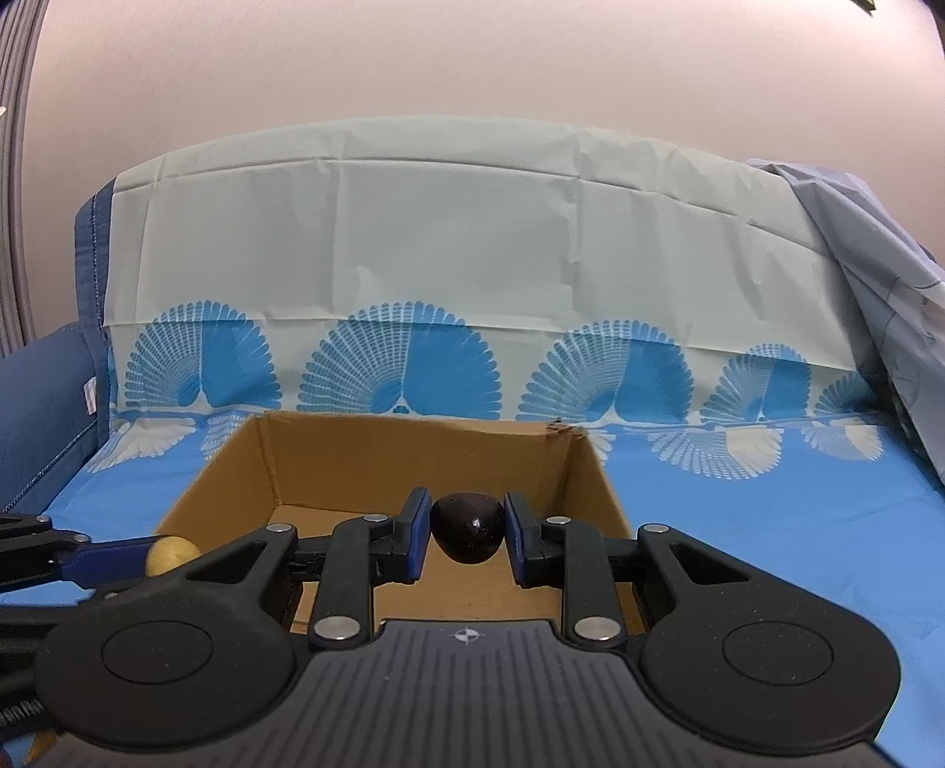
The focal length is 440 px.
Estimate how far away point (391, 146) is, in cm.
52.0
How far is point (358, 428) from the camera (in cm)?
35.7
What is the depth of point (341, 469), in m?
0.377
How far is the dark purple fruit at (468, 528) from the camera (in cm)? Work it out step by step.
Real span ≈ 2.2 cm
Edge pixels: (468, 492), (468, 564)
Apparent span = 564 − 492 = 72 px
Depth = focal length × real span ÷ apparent span = 440 × 2.2 ÷ 72 = 13.4 cm
